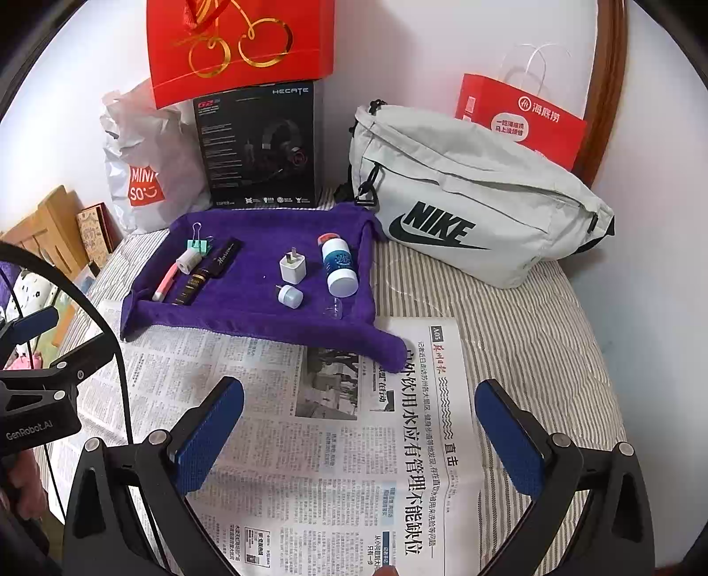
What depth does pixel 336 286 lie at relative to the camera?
1.037 ft

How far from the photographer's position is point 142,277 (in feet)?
0.990

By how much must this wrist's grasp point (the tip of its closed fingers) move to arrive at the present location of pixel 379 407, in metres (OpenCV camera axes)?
(0.018, 0.067, 0.123)

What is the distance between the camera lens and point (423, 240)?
373mm

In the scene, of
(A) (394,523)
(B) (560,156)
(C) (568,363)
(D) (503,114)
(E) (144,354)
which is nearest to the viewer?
(A) (394,523)

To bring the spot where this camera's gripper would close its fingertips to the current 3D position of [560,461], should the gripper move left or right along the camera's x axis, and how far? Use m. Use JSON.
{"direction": "right", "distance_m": 0.057}

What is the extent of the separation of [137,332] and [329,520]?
33.3 centimetres

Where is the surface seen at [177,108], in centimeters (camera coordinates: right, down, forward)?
(-36.2, -38.4, 34.6)

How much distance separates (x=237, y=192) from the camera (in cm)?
44.2

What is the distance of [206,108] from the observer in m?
0.309

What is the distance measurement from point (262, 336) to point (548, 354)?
36.3 cm

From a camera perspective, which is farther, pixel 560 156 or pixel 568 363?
pixel 560 156

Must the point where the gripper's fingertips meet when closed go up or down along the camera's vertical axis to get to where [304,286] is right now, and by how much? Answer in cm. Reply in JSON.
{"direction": "up", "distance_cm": 5.6}

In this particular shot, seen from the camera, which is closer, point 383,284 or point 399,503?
point 399,503

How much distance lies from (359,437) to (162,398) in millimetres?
223

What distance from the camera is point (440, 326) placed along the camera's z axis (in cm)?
30.5

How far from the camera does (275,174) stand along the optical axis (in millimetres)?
421

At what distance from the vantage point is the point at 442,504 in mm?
186

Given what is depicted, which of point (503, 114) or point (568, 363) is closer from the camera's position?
point (568, 363)

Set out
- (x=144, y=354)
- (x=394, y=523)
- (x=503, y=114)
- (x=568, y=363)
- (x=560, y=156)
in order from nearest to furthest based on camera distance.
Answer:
(x=394, y=523), (x=144, y=354), (x=568, y=363), (x=503, y=114), (x=560, y=156)

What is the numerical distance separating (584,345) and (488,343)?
0.610 feet

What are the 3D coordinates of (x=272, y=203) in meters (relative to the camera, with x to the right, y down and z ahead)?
(-0.161, -0.182, 0.464)

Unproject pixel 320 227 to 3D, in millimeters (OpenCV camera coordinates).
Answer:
(-60, -114, 407)

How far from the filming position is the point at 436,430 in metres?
0.235

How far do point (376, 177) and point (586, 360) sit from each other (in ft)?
1.337

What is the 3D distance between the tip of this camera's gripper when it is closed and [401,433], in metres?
0.143

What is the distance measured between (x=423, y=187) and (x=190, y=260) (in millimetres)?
344
